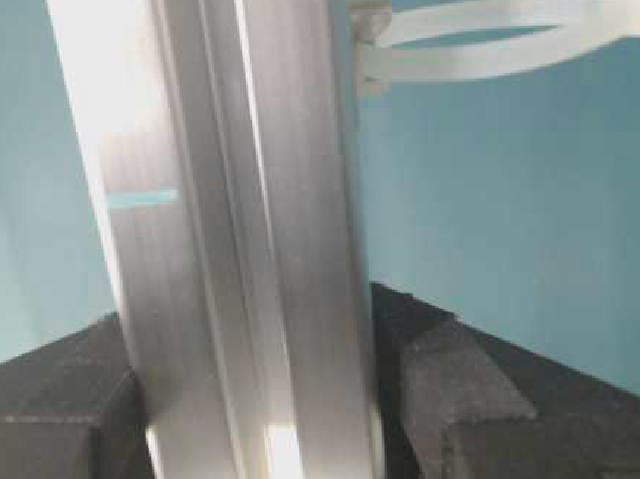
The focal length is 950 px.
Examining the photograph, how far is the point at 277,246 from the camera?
0.11 m

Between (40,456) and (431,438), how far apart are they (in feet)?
0.15

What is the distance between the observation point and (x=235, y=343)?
11.0cm

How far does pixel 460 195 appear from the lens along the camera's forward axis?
1.374 feet

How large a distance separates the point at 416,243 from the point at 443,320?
301 millimetres

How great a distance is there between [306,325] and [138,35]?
37 mm

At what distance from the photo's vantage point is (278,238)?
10.7 centimetres

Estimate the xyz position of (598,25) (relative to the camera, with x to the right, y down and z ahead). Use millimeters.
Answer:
(41, -32, 144)

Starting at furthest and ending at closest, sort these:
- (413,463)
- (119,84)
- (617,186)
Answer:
(617,186) > (413,463) > (119,84)

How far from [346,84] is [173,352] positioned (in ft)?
0.12

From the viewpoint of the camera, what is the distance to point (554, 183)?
16.36 inches

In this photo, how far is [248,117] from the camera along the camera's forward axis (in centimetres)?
10.3

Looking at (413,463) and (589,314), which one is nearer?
(413,463)

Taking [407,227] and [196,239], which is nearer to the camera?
[196,239]

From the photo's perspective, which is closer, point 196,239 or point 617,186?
point 196,239

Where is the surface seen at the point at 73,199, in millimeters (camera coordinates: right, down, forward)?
(-110, -18, 422)

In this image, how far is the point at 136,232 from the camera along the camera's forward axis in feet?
0.34

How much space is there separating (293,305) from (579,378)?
0.03 m

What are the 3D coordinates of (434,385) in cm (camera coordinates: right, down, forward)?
(1.3, 1.6, 10.7)

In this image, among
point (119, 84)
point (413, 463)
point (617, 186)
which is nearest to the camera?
point (119, 84)

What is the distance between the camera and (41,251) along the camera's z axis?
1.412 ft

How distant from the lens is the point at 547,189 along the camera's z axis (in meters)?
0.42

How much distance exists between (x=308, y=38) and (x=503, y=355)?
1.69 inches
